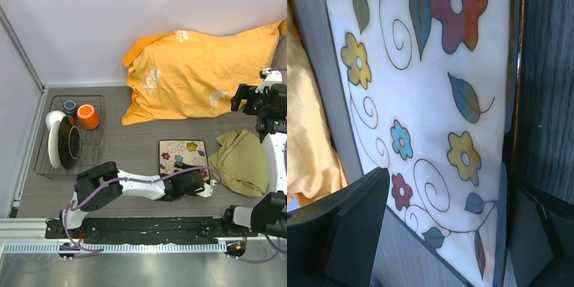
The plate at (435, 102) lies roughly 4.6 centimetres from the fingertips.
